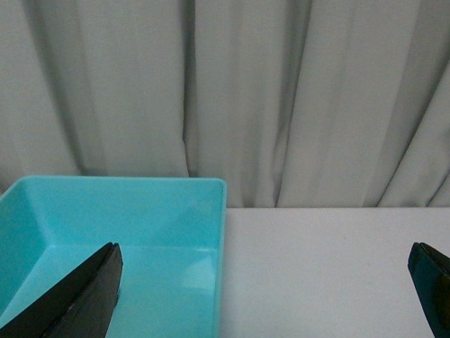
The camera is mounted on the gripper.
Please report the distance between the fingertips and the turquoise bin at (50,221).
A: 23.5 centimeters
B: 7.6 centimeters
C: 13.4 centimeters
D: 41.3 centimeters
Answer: D
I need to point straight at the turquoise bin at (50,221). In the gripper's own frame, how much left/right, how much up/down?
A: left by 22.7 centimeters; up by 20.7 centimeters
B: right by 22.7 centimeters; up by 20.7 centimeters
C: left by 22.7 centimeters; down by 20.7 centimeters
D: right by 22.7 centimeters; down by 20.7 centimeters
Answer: C
